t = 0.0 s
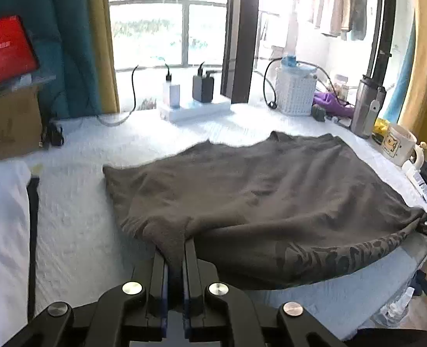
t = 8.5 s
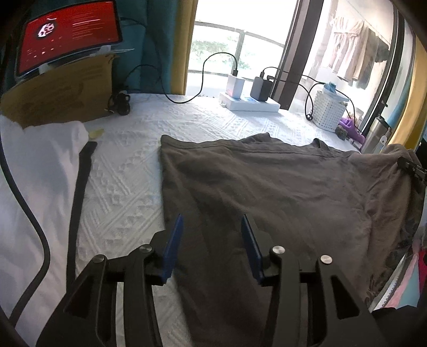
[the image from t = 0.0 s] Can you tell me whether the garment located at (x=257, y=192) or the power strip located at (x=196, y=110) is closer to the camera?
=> the garment
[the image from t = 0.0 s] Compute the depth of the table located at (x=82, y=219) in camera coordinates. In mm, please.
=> about 270 mm
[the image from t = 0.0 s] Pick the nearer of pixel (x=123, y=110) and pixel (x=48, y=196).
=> pixel (x=48, y=196)
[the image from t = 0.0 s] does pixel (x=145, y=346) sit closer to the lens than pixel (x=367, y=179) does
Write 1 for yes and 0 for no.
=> 1
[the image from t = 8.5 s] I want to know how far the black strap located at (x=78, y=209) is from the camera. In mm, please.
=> about 132 mm
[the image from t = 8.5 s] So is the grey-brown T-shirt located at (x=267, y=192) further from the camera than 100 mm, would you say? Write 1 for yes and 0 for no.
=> 1
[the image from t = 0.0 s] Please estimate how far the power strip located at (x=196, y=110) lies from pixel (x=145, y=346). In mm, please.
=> about 496 mm
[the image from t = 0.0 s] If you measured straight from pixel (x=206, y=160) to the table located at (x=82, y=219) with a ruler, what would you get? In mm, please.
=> about 224 mm
